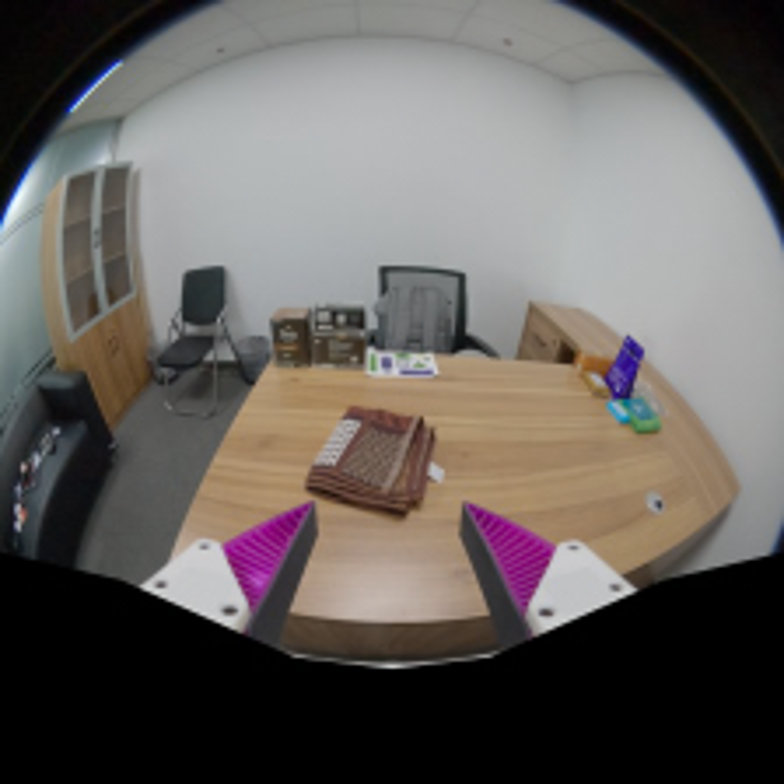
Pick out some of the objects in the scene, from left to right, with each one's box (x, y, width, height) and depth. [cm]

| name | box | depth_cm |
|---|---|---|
| gray mesh office chair | [158, 266, 73, 150] | 165.5 |
| black trash bin | [234, 336, 36, 49] | 193.7 |
| brown cardboard box | [270, 308, 42, 60] | 73.7 |
| folded brown patterned cloth | [304, 406, 130, 108] | 50.4 |
| brown cardboard box | [312, 329, 56, 39] | 77.9 |
| white printed paper | [364, 346, 74, 32] | 85.3 |
| gray mesh office chair | [378, 266, 122, 91] | 137.2 |
| wooden side cabinet | [518, 301, 60, 63] | 144.1 |
| orange box | [574, 354, 38, 24] | 85.8 |
| purple package | [606, 336, 38, 63] | 75.7 |
| green packet | [623, 399, 39, 35] | 66.3 |

